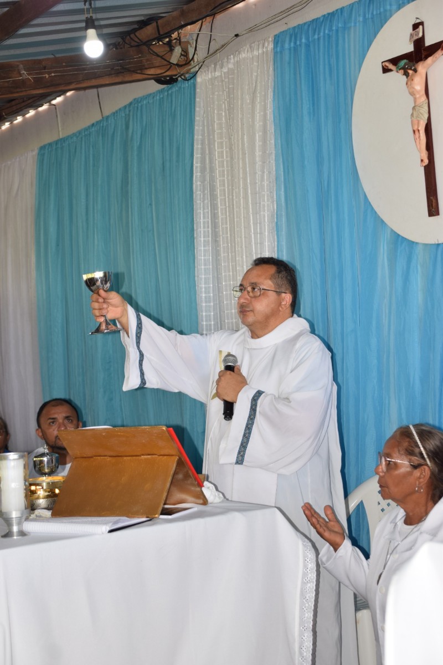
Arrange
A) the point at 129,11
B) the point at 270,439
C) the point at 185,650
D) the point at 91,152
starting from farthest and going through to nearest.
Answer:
the point at 91,152
the point at 129,11
the point at 270,439
the point at 185,650

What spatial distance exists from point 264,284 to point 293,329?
25 centimetres

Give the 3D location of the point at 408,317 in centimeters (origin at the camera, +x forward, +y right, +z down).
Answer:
(378, 89, -7)

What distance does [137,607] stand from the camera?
2.32 metres

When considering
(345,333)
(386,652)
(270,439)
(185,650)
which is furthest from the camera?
(345,333)

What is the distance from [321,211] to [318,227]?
3.5 inches

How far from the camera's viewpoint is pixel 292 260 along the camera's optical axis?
4.42 m

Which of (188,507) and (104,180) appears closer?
(188,507)

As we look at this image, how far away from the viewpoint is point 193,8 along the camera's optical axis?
16.5 ft

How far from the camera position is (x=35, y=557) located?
2.18 meters

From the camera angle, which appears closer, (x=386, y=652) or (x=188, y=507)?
(x=386, y=652)

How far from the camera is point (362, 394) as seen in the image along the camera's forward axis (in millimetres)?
4020

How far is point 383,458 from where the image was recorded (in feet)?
9.55

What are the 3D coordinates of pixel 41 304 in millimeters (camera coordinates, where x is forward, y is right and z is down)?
(6680, -1513, -235)

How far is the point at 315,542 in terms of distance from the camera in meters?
3.52

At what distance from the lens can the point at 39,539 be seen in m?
2.27

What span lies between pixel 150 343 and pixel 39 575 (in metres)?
1.70

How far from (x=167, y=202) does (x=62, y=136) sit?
189 cm

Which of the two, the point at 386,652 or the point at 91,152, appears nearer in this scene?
the point at 386,652

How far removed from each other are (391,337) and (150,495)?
1.75 meters

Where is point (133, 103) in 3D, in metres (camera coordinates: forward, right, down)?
(5.66, -0.62, -1.63)

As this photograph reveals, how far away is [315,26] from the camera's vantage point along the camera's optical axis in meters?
4.25

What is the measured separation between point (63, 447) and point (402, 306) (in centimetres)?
229
